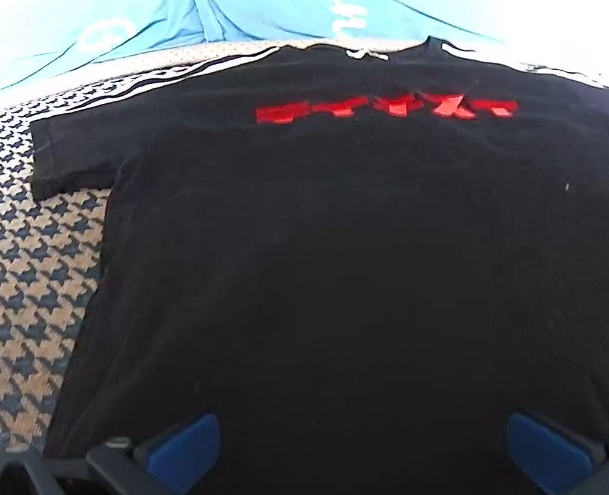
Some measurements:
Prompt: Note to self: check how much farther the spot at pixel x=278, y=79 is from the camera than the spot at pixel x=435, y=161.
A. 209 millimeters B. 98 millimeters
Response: B

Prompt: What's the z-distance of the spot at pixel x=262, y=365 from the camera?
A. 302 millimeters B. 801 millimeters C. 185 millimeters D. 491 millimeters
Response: C

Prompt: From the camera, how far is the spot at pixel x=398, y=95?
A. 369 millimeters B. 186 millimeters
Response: A

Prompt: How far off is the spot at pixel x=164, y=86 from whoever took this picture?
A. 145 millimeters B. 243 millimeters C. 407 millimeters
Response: C

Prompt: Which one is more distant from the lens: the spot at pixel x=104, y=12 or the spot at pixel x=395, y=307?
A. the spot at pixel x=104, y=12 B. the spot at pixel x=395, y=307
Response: A

